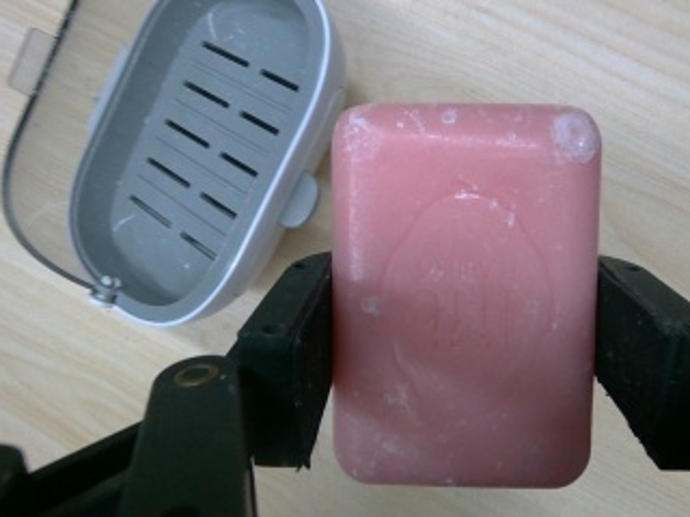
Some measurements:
the pink soap bar measured width (mm): 48
true length of the pink soap bar (mm): 69
